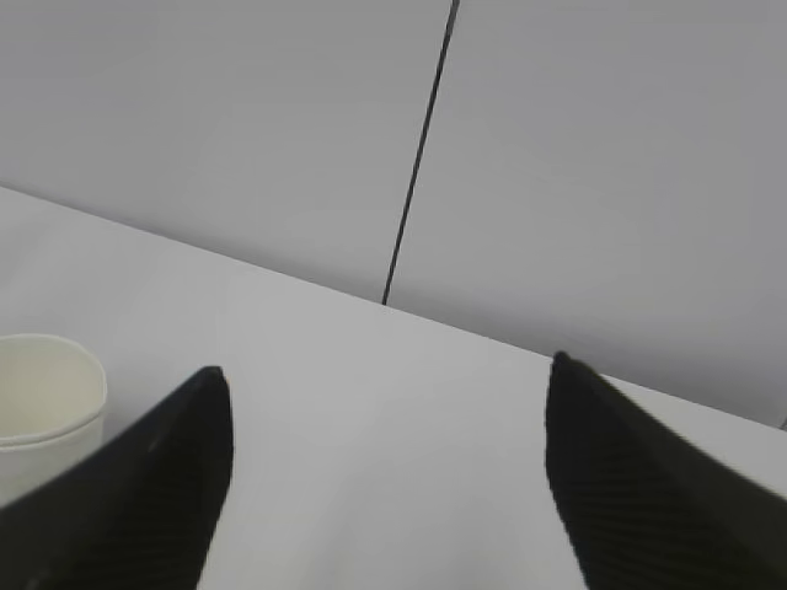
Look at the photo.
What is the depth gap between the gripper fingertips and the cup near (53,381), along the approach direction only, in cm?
approximately 17.4 cm

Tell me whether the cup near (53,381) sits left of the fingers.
yes

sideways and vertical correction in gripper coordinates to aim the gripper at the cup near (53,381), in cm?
left: 17.5 cm / down: 11.2 cm

